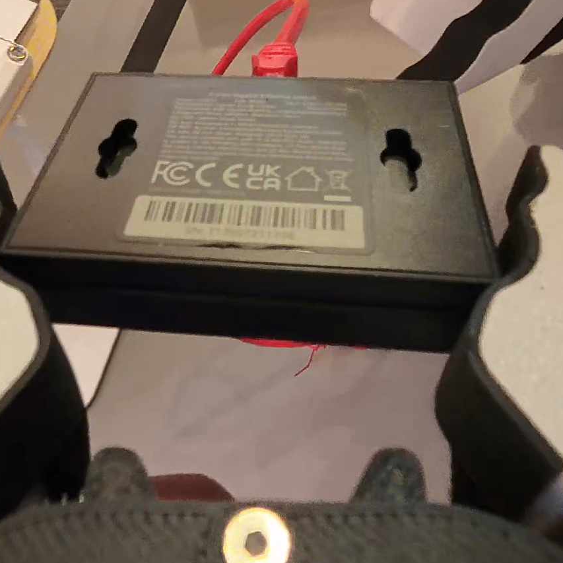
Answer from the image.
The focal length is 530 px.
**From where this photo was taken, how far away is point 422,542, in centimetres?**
Close to 5.5 centimetres.

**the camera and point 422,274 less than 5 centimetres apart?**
no

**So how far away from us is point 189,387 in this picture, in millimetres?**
Estimated at 406 millimetres.

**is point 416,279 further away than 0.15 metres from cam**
no

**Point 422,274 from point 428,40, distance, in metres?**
Around 0.124 metres.

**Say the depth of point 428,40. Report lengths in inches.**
Somewhere near 6.8 inches.

